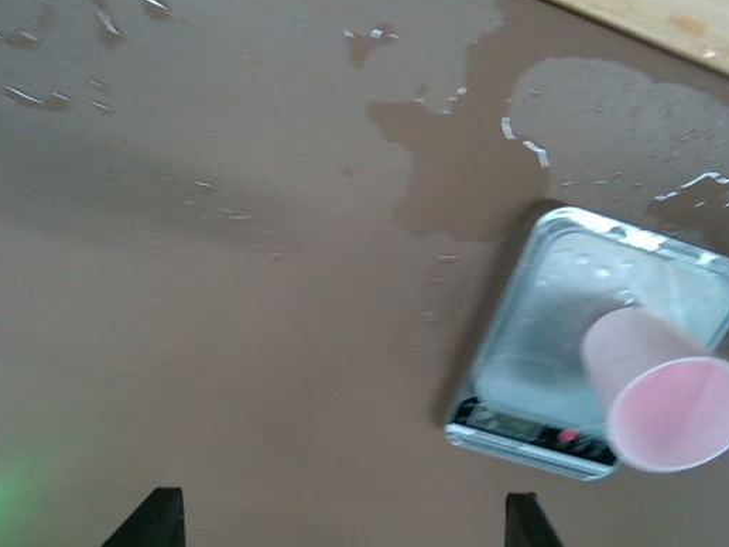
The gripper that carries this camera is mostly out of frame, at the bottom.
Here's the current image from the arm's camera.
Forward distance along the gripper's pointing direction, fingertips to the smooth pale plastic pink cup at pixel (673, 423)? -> The approach depth from the fingertips to the smooth pale plastic pink cup at pixel (673, 423) is about 14.2 centimeters.
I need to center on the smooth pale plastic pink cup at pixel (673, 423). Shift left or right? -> Aligning the TCP with the smooth pale plastic pink cup at pixel (673, 423) requires a shift to the right.
